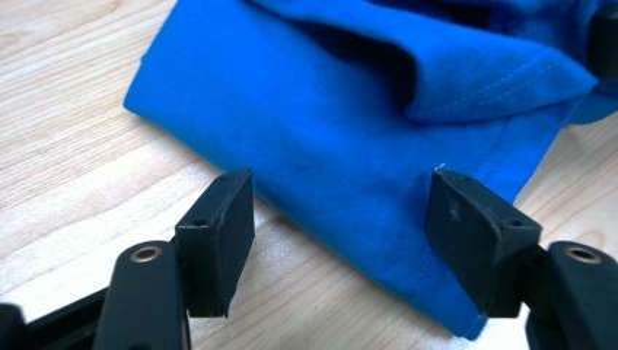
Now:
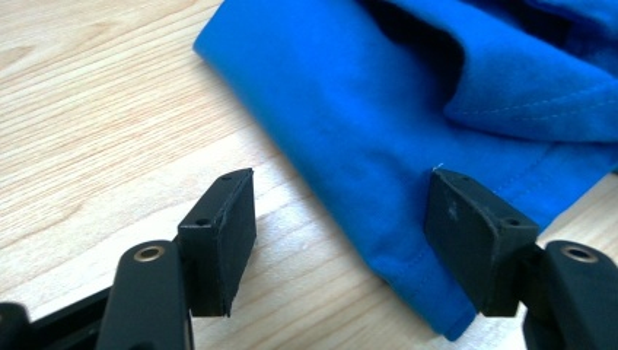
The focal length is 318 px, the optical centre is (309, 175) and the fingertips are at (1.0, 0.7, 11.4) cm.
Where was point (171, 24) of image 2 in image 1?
[88, 32]
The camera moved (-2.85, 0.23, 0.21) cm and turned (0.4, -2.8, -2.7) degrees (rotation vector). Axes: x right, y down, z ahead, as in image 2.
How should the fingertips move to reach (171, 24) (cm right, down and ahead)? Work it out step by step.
Match in image 1: (88, 32)
Lens distortion: small
With the camera's turn undone = (88, 32) rotated by (-0.4, 2.8, 2.7) degrees = (118, 30)
Disparity in x = 118 − 171 = -53 px
Pixels from centre = 118 − 309 = -191 px
Depth = (focal length × move right − pixels from centre × move ahead) ÷ disparity = (318 × (-2.85) − (-191) × 0.21) ÷ (-53) = (-906.3 − (-40.11)) ÷ (-53) = -866.19 ÷ (-53) = 16.3 cm
Right of the camera ≈ -7.2 cm
Down from the camera ≈ -7.9 cm
Offset = (right, down, depth) − fingertips = (-7.2, -7.9, 16.3) − (1.0, 0.7, 11.4) = (-8.2, -8.6, 4.9) cm
Between the fingers? no
